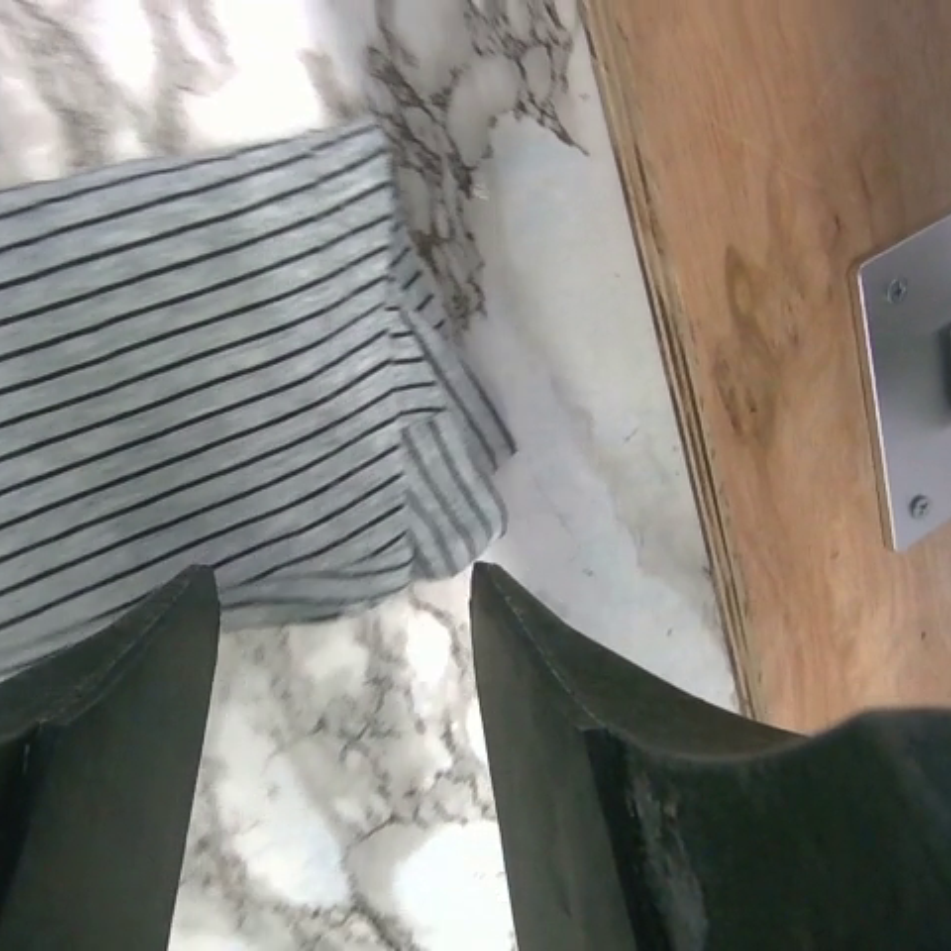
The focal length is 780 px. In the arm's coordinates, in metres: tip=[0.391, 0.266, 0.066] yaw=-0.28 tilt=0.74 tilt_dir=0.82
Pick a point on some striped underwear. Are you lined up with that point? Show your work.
Striped underwear: at (26, 401)
Where the gripper would land, going straight down: (296, 539)
Offset right in the picture ≈ -0.052 m
Offset up in the picture ≈ 0.034 m
Picture right, in the arm's axes = (cos(yaw), sin(yaw)) = (cos(-0.28), sin(-0.28)) = (0.961, -0.276)
Picture up, in the arm's axes = (-sin(yaw), cos(yaw)) = (0.276, 0.961)
Move = offset right * picture right + offset up * picture up = -0.052 * (0.961, -0.276) + 0.034 * (0.276, 0.961) = (-0.041, 0.047) m
New position = tip + move = (0.391, 0.266) + (-0.041, 0.047) = (0.350, 0.313) m
Length of the move = sqrt((-0.041)^2 + 0.047^2) = 0.062 m
Lined up (within 0.02 m)? 0.062 >= 0.02, so no
